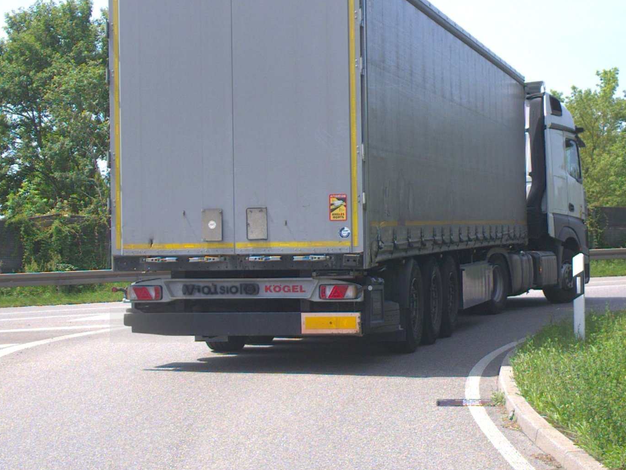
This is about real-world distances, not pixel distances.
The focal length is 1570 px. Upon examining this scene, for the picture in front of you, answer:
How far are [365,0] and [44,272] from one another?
21.2 metres

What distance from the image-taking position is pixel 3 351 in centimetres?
1857

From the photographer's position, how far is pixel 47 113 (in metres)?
51.0

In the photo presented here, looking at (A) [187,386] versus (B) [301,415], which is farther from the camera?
(A) [187,386]

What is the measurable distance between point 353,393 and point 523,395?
2087 millimetres

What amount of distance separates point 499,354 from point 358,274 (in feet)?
11.4

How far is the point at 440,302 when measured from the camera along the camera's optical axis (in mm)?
18374

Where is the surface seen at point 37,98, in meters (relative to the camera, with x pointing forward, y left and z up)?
(50.50, 8.83, 4.36)

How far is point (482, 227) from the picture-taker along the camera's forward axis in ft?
69.5

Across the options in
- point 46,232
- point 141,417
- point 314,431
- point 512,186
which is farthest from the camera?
point 46,232

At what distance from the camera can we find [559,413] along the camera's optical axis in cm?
1103

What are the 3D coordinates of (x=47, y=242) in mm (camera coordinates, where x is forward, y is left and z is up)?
(37573, 6338, -185)

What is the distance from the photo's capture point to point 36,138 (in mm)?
53100

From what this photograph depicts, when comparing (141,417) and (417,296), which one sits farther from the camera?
(417,296)

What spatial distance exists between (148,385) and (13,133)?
37.1 metres

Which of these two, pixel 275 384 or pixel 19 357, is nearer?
pixel 275 384

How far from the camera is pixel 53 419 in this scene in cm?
1165

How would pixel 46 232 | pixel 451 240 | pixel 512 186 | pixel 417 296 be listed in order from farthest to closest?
pixel 46 232
pixel 512 186
pixel 451 240
pixel 417 296

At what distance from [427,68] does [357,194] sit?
123 inches

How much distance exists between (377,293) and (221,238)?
1560mm

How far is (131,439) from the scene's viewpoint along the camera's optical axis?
1069 centimetres

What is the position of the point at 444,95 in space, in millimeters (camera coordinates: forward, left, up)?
(18294, -1536, 1611)

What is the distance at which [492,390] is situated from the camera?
13.7m
